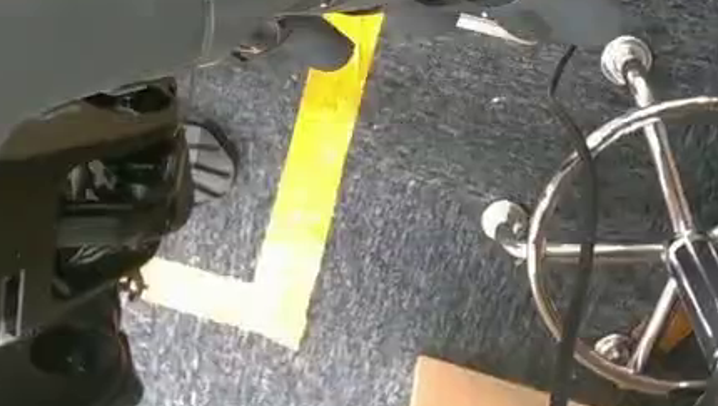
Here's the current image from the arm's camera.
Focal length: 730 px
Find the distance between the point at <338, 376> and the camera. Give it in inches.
33.6

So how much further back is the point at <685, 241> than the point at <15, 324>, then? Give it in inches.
12.4

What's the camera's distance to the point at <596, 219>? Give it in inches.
29.4

